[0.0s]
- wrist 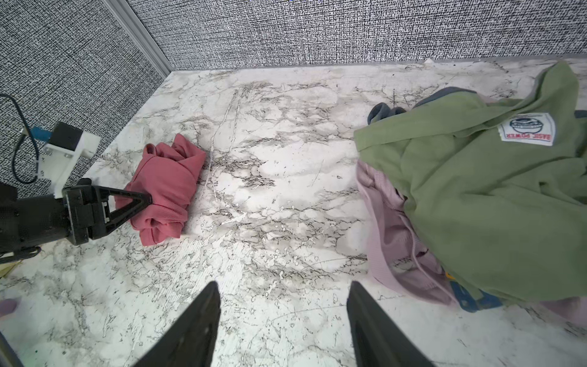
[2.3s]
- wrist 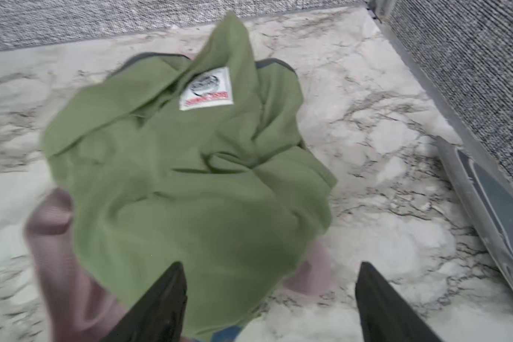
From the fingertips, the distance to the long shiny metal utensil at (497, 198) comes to 9.3 in.
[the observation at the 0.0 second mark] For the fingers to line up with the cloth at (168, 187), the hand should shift 7.9 in left.
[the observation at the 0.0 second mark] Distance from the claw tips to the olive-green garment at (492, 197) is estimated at 7.6 in.
